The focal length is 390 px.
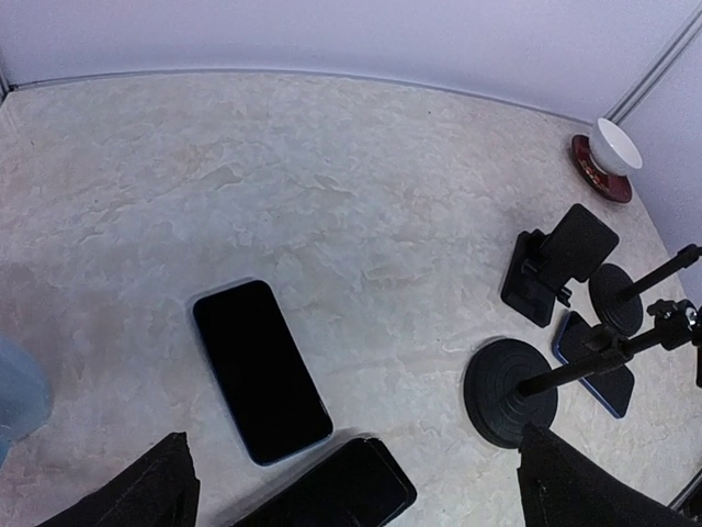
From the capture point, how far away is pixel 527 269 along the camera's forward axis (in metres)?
0.389

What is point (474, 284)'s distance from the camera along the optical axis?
0.405m

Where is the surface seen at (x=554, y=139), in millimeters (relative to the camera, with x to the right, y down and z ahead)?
(370, -226, 618)

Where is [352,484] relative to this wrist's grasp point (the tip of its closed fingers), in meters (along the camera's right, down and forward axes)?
(-0.001, 0.118, 0.171)

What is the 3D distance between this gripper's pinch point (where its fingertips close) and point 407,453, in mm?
240

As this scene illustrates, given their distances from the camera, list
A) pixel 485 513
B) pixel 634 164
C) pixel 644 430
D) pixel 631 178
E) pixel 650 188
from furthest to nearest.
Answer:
pixel 631 178 > pixel 650 188 > pixel 634 164 > pixel 644 430 > pixel 485 513

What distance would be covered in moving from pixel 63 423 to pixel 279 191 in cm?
30.3

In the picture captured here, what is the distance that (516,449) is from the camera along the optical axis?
0.327m

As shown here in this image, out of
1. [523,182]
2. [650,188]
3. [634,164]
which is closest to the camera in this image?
[523,182]

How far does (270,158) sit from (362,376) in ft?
0.822

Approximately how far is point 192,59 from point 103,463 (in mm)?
504

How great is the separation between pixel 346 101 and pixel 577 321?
1.351 ft

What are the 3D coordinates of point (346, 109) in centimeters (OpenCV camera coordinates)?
(-0.8, -20.5, 48.7)

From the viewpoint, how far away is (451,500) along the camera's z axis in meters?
0.290

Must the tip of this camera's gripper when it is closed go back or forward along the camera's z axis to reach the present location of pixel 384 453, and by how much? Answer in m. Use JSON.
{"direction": "forward", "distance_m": 0.192}

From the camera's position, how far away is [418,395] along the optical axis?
331mm

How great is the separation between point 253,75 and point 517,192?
0.398 metres

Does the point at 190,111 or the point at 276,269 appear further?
the point at 190,111

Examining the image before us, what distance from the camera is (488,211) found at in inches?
18.41

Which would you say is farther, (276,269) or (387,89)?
(387,89)

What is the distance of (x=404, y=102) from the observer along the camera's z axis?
0.530 m

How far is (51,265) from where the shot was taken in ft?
0.945

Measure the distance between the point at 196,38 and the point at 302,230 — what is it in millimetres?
321

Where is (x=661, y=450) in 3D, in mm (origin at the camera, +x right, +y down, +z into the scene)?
(427, 257, 369)

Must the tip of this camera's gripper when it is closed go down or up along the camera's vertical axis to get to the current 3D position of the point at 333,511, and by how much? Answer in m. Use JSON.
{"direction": "down", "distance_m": 0.135}

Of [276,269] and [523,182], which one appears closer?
[276,269]

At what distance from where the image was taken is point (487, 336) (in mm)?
379
